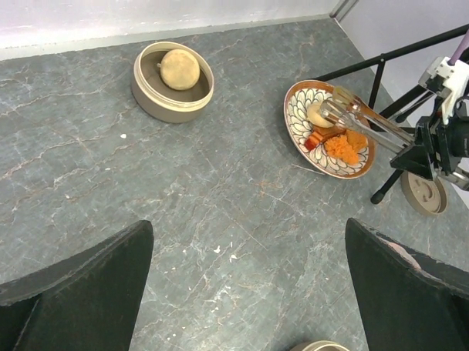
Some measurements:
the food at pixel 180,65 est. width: 5.7 cm
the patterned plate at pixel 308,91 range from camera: 63.8 cm
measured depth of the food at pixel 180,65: 48.7 cm
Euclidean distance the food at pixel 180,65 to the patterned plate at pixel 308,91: 26.2 cm
